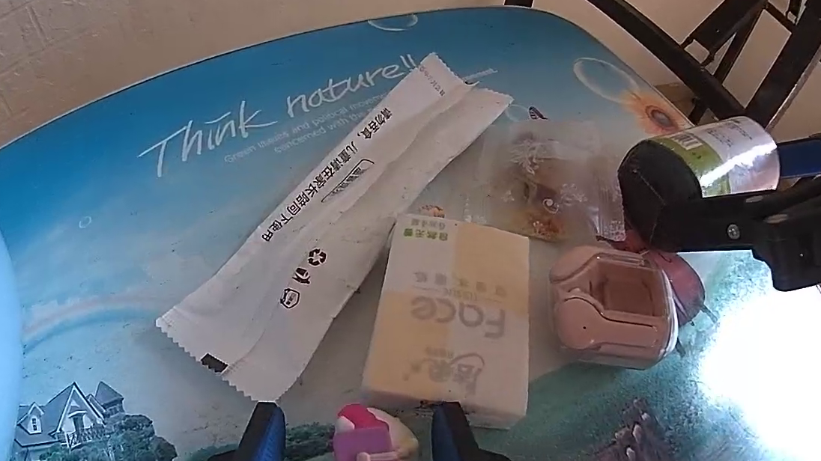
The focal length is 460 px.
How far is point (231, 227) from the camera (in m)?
0.17
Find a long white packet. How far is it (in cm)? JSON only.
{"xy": [216, 325], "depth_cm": 14.5}
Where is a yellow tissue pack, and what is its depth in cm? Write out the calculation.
Location: (449, 334)
Edges: (378, 307), (527, 333)
Apparent size = sqrt((527 - 378)**2 + (333 - 307)**2) = 151 px
True size ~ 4.5 cm
Distance from the camera = focal length * true size / apparent size = 460 * 4.5 / 151 = 13.7 cm
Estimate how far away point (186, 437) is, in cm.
13.5
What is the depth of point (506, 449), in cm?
13.3
